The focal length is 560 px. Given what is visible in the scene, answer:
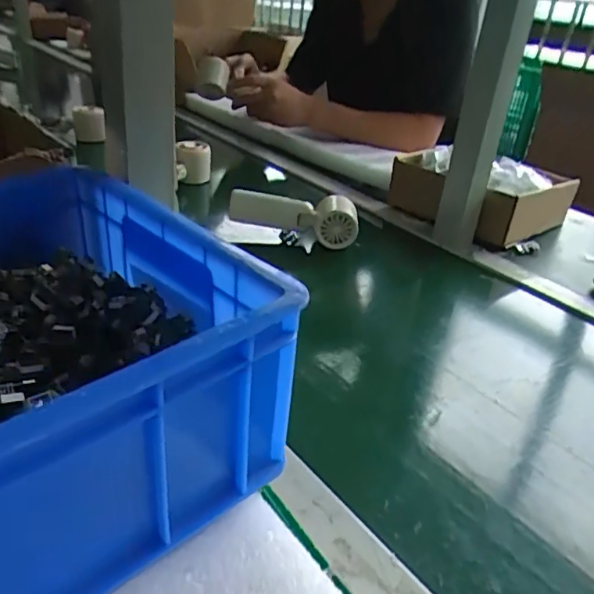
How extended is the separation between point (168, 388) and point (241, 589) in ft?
0.371

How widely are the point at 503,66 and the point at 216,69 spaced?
1.877 feet

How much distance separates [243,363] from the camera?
0.274 meters

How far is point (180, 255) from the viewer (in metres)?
0.361

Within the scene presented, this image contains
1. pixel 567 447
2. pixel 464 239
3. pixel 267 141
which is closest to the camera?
pixel 464 239

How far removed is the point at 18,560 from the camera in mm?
228

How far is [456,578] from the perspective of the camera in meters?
0.335

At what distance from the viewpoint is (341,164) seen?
3.390 ft

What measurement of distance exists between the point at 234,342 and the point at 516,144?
263.6 cm

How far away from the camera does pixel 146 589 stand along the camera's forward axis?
10.79 inches

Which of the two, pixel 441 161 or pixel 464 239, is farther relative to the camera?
pixel 441 161

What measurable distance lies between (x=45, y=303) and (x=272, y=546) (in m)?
0.200

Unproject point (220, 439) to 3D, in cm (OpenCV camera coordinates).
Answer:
(-4.4, 8.2, 32.0)

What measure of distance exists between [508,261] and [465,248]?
0.193ft

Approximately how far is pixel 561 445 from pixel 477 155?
1.166 metres

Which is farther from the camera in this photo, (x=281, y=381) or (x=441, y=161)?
(x=441, y=161)

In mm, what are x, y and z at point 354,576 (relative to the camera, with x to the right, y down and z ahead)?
(33, 162, 324)

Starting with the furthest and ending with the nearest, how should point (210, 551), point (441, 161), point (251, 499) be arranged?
point (441, 161) → point (251, 499) → point (210, 551)

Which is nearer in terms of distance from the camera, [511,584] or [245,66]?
[511,584]

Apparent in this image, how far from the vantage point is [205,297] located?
0.368 meters

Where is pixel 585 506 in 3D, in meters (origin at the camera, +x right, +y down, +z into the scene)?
(0.762, 0.552, 1.476)

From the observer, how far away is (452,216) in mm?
739

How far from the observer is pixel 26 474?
20.4 cm
